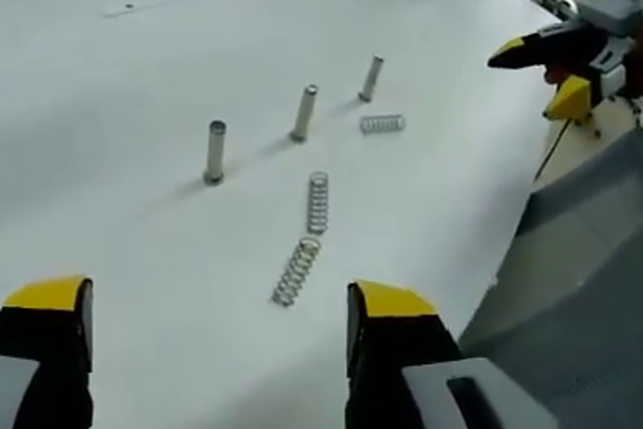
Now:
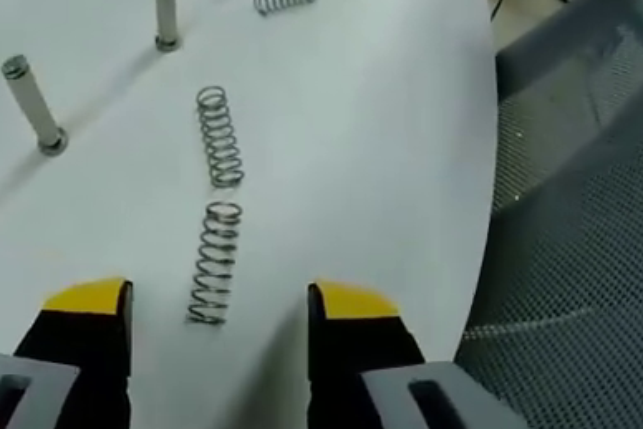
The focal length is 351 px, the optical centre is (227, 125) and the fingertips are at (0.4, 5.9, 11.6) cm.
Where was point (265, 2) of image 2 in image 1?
[368, 124]
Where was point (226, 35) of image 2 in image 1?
[337, 142]
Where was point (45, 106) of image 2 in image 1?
[221, 154]
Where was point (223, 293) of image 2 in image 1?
[295, 290]
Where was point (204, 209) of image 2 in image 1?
[297, 242]
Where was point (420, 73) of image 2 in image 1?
[458, 200]
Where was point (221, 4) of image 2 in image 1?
[337, 118]
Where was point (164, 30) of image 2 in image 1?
[298, 129]
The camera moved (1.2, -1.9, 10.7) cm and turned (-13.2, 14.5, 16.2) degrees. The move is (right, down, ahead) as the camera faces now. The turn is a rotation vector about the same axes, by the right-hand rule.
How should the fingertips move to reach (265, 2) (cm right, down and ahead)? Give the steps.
Same point in image 1: (368, 124)
Lens distortion: too large to triangulate
Depth ≈ 24.1 cm
Right of the camera ≈ 2.8 cm
Down from the camera ≈ -8.9 cm
Offset = (right, down, depth) − fingertips = (2.8, -8.9, 24.1) − (0.4, 5.9, 11.6) = (2.4, -14.8, 12.5) cm
Between the fingers? no
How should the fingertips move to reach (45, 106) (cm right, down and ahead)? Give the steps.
Same point in image 1: (221, 154)
Lens distortion: too large to triangulate
Depth ≈ 14.2 cm
Right of the camera ≈ -8.1 cm
Down from the camera ≈ -0.8 cm
Offset = (right, down, depth) − fingertips = (-8.1, -0.8, 14.2) − (0.4, 5.9, 11.6) = (-8.5, -6.7, 2.6) cm
Between the fingers? no
